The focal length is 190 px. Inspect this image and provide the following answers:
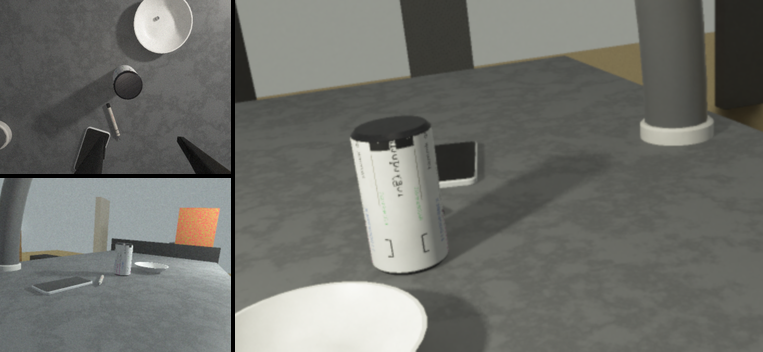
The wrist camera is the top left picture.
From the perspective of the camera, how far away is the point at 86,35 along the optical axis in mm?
505

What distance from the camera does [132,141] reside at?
57.9 centimetres

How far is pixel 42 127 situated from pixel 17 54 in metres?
0.22

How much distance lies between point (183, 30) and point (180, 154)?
37.5 centimetres

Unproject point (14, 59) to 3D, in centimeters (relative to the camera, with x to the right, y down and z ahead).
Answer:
(-28.0, -7.6, 51.5)

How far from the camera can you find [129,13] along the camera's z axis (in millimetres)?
495

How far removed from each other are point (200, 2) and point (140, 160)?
49.1 centimetres

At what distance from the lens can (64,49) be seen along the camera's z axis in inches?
20.15

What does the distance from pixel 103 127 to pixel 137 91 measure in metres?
0.20

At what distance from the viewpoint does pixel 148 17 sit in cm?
49.4

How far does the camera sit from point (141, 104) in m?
0.55

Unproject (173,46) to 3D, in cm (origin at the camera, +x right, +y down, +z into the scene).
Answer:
(15.5, -10.6, 49.4)

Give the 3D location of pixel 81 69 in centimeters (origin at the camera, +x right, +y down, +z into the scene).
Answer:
(-9.6, -5.0, 52.5)

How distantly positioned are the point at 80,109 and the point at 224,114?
43.4cm

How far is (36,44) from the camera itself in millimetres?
507

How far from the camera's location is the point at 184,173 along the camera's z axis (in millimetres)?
609

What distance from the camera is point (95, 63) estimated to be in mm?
522
